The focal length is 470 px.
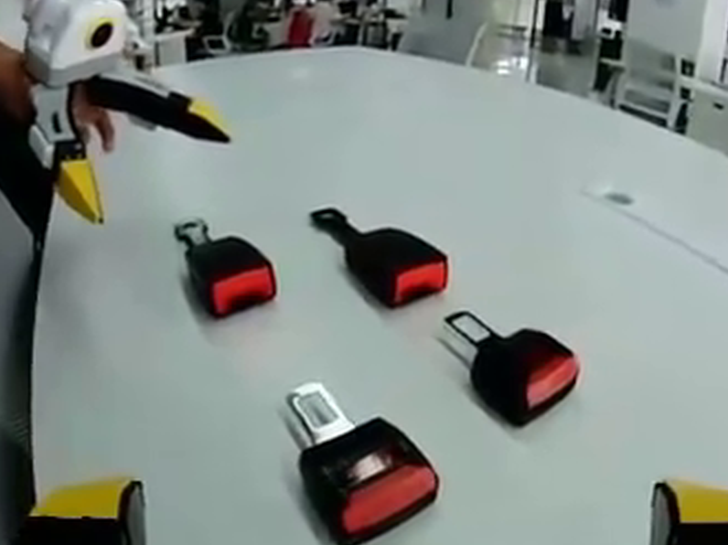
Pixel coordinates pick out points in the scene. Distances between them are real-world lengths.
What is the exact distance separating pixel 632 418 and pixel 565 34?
6317mm

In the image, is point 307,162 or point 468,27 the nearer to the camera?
point 307,162

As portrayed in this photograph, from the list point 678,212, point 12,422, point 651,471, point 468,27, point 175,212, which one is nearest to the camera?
point 651,471

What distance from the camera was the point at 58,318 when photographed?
312 millimetres

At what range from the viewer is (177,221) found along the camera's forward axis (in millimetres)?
449

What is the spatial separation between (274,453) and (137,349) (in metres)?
0.131

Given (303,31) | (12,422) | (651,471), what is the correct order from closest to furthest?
(651,471) → (12,422) → (303,31)

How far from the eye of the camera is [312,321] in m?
0.321

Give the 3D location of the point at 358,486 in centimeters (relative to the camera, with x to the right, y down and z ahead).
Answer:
(-0.3, 8.9, 18.0)

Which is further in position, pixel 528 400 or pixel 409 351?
pixel 409 351

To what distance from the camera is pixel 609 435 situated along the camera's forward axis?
0.765 ft

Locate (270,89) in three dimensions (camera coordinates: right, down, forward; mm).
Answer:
(-223, -434, 1038)

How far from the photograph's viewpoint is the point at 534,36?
202.27 inches

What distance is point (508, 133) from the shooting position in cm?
75.9

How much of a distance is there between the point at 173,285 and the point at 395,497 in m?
0.255

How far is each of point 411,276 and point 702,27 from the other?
509.3 cm

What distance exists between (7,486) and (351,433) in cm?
21.5

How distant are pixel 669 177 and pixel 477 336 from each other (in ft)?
1.953

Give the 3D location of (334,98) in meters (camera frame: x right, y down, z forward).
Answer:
(-0.064, -0.368, 0.942)

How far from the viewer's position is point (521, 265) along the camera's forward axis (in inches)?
15.39

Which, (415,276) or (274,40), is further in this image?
(274,40)

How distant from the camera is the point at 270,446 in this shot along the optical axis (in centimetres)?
23.0

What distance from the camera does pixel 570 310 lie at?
337 mm
